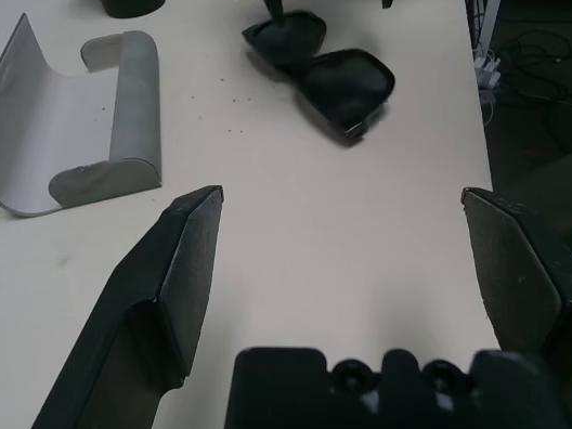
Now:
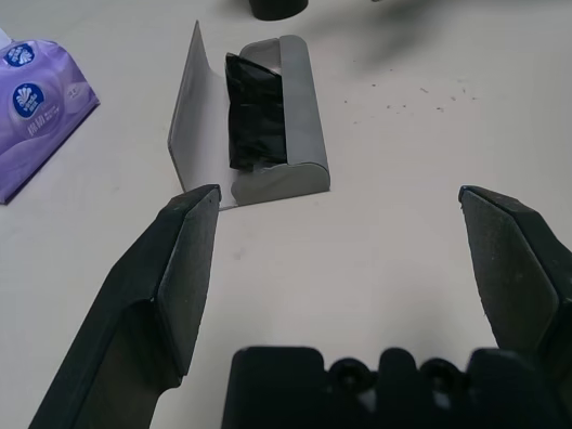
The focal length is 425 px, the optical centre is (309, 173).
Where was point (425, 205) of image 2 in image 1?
[256, 194]
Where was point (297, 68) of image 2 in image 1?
[136, 64]
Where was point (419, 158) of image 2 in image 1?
[256, 150]
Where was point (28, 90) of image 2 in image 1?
out of view
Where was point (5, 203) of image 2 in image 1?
out of view
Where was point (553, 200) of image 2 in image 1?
[373, 182]
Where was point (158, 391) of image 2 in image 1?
on the gripper
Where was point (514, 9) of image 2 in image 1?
[360, 8]
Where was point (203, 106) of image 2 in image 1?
[30, 106]
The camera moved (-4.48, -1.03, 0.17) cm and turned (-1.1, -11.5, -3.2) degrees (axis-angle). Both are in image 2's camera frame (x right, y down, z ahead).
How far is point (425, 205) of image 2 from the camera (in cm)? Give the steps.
In image 1: (256, 194)
Lens distortion: small
With the camera's turn undone = (256, 194) rotated by (1.1, 11.5, 3.2) degrees = (341, 185)
Parallax in x = 341 − 425 = -84 px
Pixels from centre = 341 − 309 = 32 px
Depth = (focal length × move right − pixels from centre × move ahead) / parallax = (425 × (-4.48) − 32 × 0.17) / (-84) = (-1904 − 5.44) / (-84) = -1909.44 / (-84) = 22.7 cm
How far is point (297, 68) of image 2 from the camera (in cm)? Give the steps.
In image 1: (136, 64)
Lens distortion: small
With the camera's turn undone = (136, 64) rotated by (1.1, 11.5, 3.2) degrees = (235, 55)
Parallax in x = 235 − 297 = -62 px
Pixels from centre = 235 − 309 = -74 px
Depth = (focal length × move right − pixels from centre × move ahead) / parallax = (425 × (-4.48) − (-74) × 0.17) / (-62) = (-1904 − (-12.58)) / (-62) = -1891.42 / (-62) = 30.5 cm
